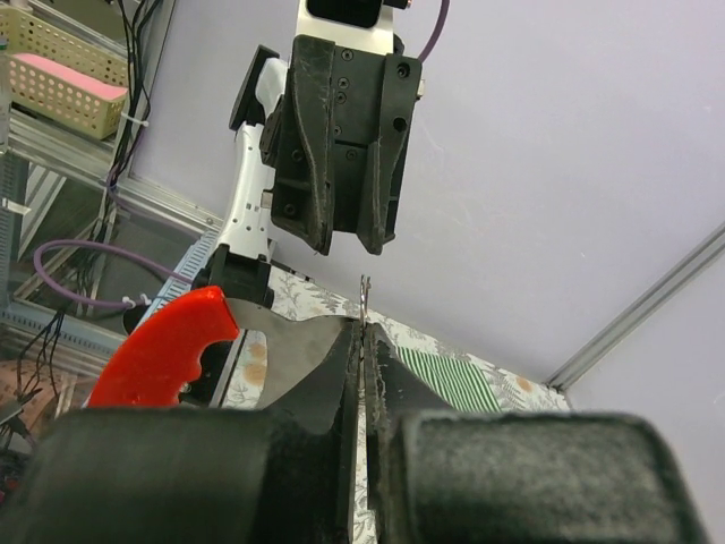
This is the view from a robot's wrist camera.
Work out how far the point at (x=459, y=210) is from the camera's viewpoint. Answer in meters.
Maybe 0.813 m.
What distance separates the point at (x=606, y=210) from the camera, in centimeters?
It's 81.0 cm away.
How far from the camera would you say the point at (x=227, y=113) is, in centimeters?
Depth: 71.5 cm.
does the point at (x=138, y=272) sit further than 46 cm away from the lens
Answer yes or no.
Yes.
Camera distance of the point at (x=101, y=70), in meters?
0.944 m or so.
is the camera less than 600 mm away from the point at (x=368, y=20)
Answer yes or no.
Yes.
